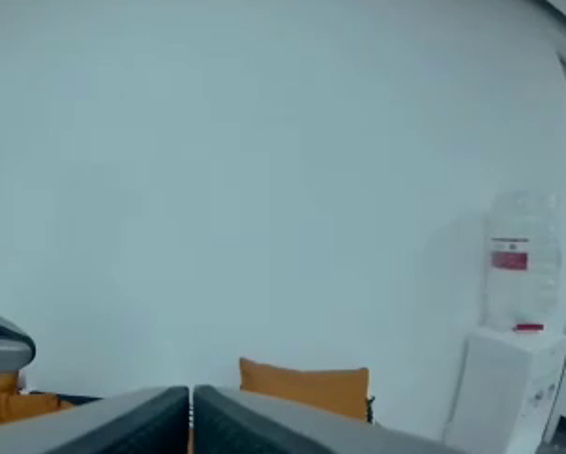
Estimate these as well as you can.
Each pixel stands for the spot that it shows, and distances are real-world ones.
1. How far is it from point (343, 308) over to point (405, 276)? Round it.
about 25 cm
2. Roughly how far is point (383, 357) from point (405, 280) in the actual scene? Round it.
about 27 cm
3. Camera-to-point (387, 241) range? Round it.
about 96 cm
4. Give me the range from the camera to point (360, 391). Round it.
about 80 cm
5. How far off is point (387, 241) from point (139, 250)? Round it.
about 78 cm
